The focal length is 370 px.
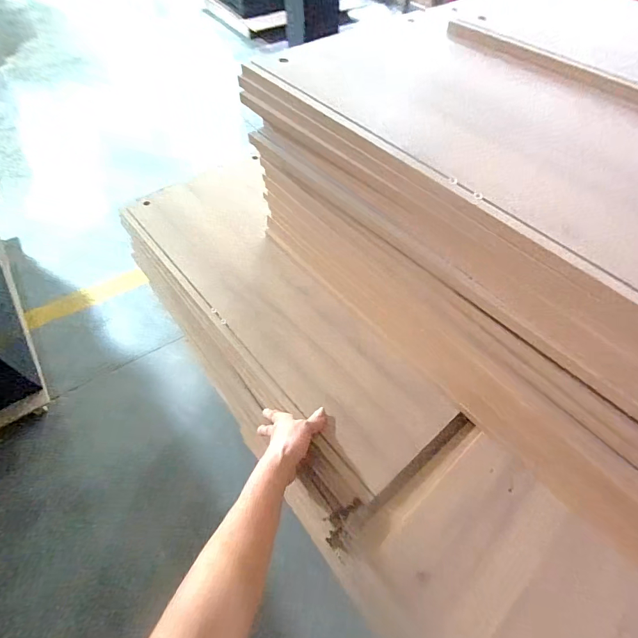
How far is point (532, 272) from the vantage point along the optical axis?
370mm

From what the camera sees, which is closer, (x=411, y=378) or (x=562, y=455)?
(x=562, y=455)

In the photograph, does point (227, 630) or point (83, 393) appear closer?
point (227, 630)

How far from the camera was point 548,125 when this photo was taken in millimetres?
474

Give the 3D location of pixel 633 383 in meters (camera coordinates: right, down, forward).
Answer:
(0.296, 0.061, 0.351)

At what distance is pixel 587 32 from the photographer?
33.40 inches

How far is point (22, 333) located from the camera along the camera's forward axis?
135.8 cm

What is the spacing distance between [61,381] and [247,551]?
141.7 cm

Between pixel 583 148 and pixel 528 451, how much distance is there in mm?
388

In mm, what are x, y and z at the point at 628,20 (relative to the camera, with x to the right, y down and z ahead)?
(656, -632, 810)

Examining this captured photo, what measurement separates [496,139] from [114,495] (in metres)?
1.447

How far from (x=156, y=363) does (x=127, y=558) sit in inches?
26.45

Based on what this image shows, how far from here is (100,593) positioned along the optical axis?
1.129 m

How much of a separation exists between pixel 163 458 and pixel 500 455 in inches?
47.48

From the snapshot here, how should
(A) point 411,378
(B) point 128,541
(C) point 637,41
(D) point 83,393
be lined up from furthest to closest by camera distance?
(D) point 83,393
(B) point 128,541
(C) point 637,41
(A) point 411,378

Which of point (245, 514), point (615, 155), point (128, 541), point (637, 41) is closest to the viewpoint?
point (245, 514)

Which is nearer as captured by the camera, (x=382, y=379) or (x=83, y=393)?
(x=382, y=379)

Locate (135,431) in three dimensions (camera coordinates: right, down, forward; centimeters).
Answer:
(-67.4, 41.5, 136.5)

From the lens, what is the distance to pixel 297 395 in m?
0.589

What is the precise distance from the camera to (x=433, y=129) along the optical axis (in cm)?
50.2

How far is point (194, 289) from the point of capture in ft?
2.315

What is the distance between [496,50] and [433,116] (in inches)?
9.07

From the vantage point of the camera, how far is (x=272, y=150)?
58.9 centimetres
